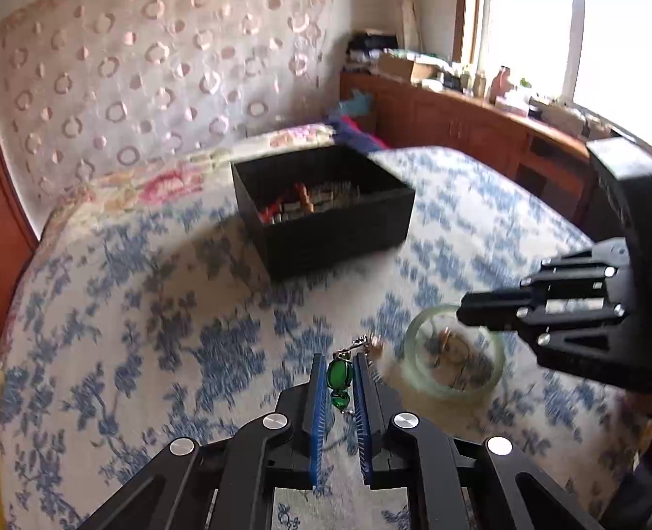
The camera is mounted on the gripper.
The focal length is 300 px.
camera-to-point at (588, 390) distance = 6 in
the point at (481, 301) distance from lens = 7 in
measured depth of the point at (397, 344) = 8 in
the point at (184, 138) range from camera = 69 in
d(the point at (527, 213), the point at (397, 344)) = 11 in
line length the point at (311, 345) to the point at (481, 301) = 5 in
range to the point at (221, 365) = 7 in
